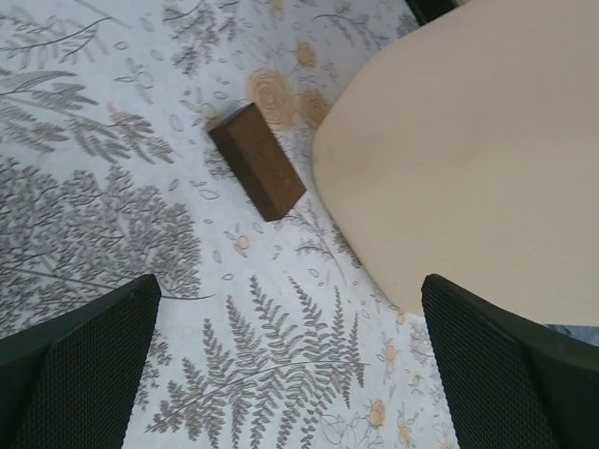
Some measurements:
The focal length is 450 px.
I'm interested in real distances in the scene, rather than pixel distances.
- What is the Euclidean distance between the spot at (265, 369) and the spot at (525, 259)?
- 15.1 cm
- What's the depth of the spot at (78, 341) in this frame?
- 9.4 cm
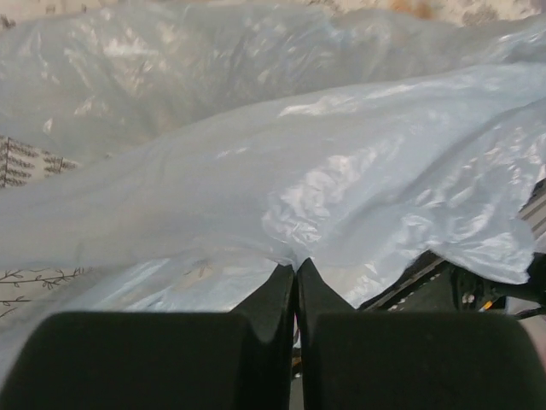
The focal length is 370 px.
- What is the Euclidean distance between the spot at (4, 172) and the spot at (377, 112)?
- 18.7 cm
- What's the depth of the spot at (50, 126) in this frame?
- 19.3 cm
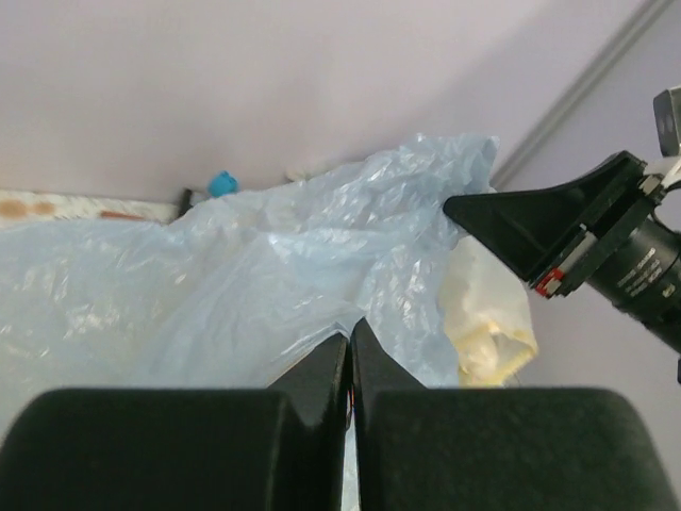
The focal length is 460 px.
- What is the Euclidean distance between the spot at (474, 178) and the spot at (415, 131)?
- 57.8 cm
- What's the depth of the spot at (538, 135) in this frame?
- 95.2 cm
